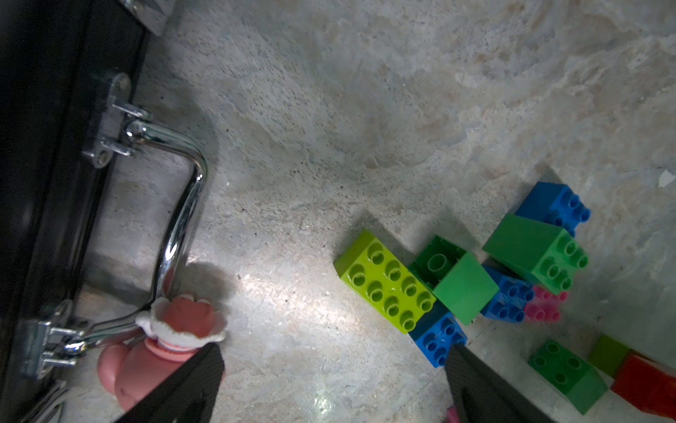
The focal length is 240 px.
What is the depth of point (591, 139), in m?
0.18
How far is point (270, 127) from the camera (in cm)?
13.2
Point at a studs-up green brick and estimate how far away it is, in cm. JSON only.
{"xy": [367, 266], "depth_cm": 14.1}
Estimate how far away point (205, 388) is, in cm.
8.1
